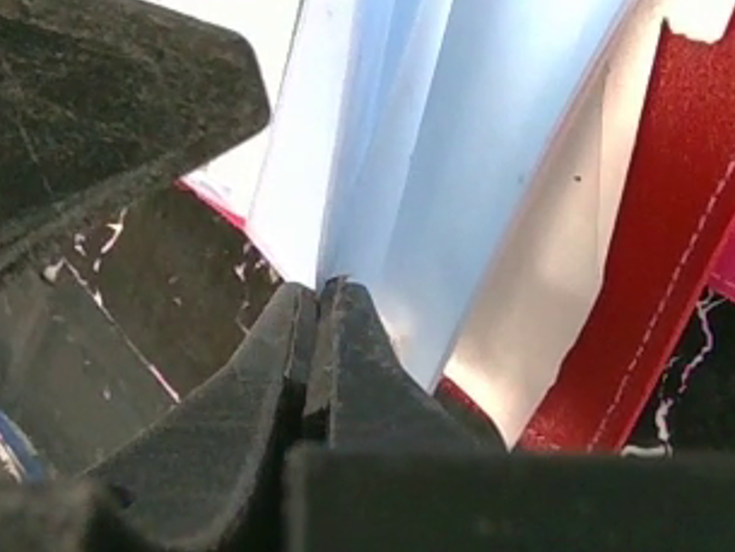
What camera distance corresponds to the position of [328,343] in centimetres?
11.6

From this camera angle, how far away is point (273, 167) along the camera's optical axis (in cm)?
18.1

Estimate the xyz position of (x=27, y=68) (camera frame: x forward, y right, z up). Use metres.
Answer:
(0.099, -0.032, 0.020)

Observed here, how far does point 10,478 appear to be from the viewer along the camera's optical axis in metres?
0.30

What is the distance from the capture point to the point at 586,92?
0.14 meters

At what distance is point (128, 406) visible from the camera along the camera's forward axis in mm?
260

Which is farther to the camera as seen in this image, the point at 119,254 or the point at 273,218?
the point at 119,254

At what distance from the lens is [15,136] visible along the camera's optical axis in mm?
103

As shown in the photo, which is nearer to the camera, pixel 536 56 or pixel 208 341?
pixel 536 56

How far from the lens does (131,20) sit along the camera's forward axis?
101 millimetres

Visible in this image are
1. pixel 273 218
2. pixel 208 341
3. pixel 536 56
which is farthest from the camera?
pixel 208 341

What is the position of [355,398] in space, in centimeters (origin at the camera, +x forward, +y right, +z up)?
(9.8, -0.1, -1.1)

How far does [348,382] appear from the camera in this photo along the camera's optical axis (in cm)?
10.2

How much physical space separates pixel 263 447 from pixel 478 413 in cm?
9.1

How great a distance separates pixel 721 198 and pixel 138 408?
161mm

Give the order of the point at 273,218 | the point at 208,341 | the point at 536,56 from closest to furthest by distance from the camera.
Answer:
the point at 536,56 < the point at 273,218 < the point at 208,341

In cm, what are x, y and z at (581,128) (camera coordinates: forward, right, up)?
(14.6, 3.0, 2.1)

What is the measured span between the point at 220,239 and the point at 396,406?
0.13 meters

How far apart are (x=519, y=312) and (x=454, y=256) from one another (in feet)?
0.05

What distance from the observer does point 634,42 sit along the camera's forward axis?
0.14 m

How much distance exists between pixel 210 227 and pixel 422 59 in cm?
8.7

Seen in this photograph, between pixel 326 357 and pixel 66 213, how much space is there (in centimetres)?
3.1

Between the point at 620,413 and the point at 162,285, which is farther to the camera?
the point at 162,285
